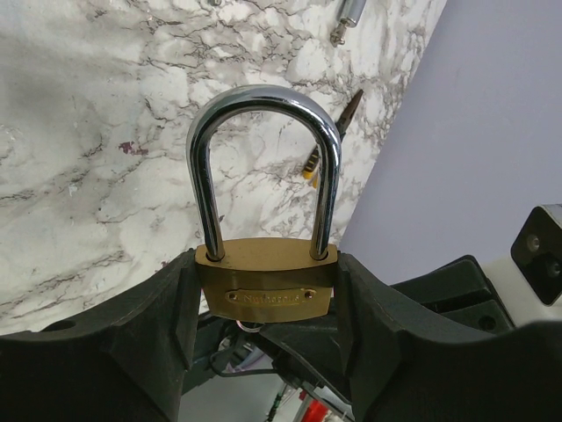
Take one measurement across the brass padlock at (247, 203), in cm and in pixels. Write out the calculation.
Actual span ≈ 4.5 cm
Edges: (198, 203), (334, 203)
Apparent span = 334 − 198 = 136 px
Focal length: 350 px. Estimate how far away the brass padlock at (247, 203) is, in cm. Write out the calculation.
Distance from the camera = focal length × actual span ÷ apparent span = 350 × 4.5 ÷ 136 = 11.6 cm
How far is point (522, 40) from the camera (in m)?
0.619
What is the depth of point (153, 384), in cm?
8.7
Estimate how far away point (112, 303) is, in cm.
8.8
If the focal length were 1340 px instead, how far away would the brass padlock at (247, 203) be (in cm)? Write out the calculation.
Distance from the camera = focal length × actual span ÷ apparent span = 1340 × 4.5 ÷ 136 = 44.3 cm
